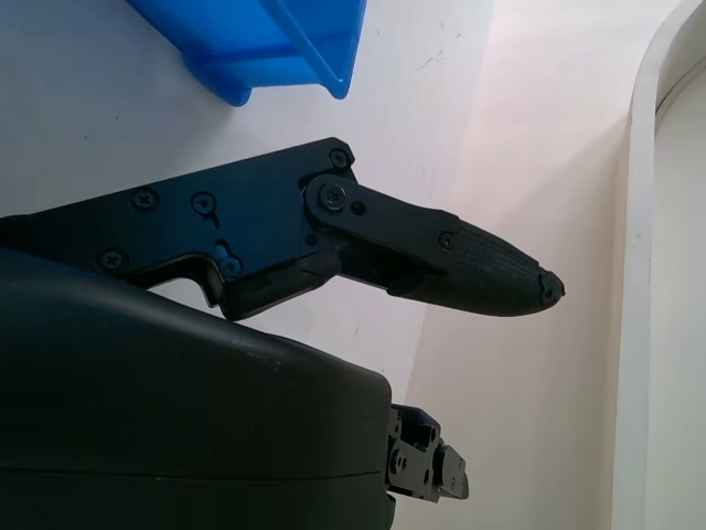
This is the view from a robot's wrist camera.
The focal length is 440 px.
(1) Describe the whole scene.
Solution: A black robot gripper with jointed fingers reaches in from the left over a pale surface. Part of a blue container is visible at the top, and a white object with a raised, rounded rim runs along the right side. The surface between them is mostly empty.
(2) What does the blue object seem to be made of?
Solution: It seems to be made of plastic.
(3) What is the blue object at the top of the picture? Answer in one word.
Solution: Bin
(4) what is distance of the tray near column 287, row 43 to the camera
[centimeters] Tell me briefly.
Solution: Roughly 18.9 centimeters.
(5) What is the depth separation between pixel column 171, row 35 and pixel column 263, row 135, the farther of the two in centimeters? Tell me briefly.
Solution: 6.6 centimeters, approximately.
